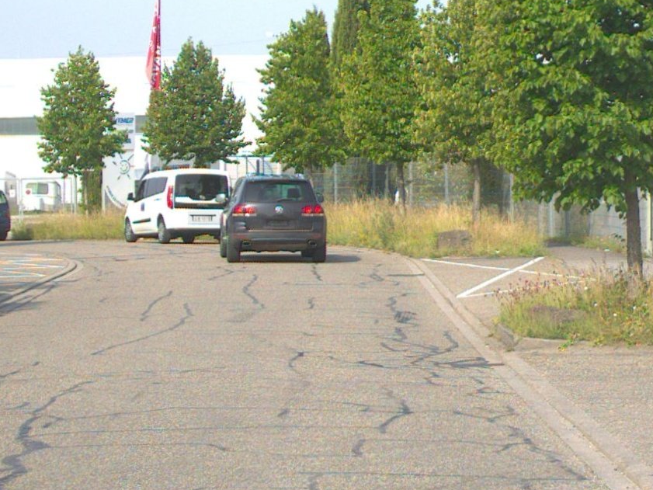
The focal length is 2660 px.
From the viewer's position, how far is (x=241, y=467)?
15.6 metres

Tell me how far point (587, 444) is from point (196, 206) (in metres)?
48.4

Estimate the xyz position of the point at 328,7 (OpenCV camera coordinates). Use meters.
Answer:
(0.06, -6.09, 68.55)

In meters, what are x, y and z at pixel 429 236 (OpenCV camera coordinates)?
(2.12, -0.18, 54.45)

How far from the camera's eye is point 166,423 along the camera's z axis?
18.4 m

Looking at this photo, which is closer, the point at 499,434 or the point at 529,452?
the point at 529,452

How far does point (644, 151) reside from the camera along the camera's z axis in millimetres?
26303

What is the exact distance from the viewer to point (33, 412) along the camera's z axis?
19.3 m

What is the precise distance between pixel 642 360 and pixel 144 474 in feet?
30.3

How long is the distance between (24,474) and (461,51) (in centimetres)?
3857

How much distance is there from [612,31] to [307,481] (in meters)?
12.1

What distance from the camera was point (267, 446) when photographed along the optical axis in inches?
659

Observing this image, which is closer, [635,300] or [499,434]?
[499,434]

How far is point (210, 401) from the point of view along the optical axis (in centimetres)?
1995

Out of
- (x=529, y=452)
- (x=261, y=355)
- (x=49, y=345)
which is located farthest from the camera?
(x=49, y=345)

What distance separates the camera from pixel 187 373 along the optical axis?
23.4m

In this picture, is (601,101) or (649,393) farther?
(601,101)

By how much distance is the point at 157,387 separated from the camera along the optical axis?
851 inches

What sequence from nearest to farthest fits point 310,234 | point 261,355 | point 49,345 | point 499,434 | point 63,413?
point 499,434
point 63,413
point 261,355
point 49,345
point 310,234

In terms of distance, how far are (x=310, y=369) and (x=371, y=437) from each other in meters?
6.28

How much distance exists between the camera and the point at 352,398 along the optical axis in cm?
2051

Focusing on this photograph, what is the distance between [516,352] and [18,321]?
880 centimetres

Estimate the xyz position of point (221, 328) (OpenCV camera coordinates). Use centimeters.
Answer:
(-117, 92, 2970)
